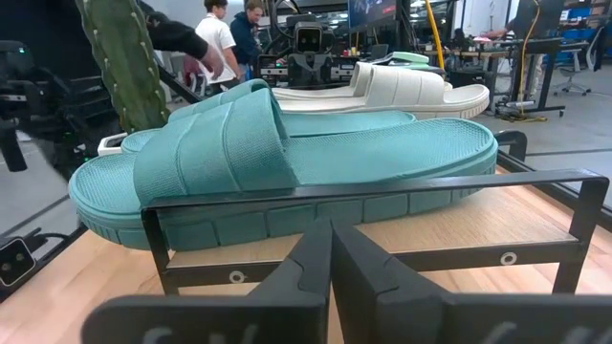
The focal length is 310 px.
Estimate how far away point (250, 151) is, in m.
0.146
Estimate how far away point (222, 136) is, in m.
0.154
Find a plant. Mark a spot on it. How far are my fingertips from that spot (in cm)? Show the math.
Where the fingertips would meet: pixel (331, 226), depth ≈ 10.9 cm
Plant: pixel (113, 17), depth ≈ 35.8 cm
Forward = object depth - fingertip depth = 35.8 - 10.9 = 24.9 cm
Right of the fingertips ≈ -22.9 cm
Down from the fingertips ≈ -19.9 cm
Total distance = √(forward² + right² + down²) = √(24.9² + (-22.9)² + (-19.9)²) = 39.2 cm
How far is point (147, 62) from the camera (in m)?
0.399
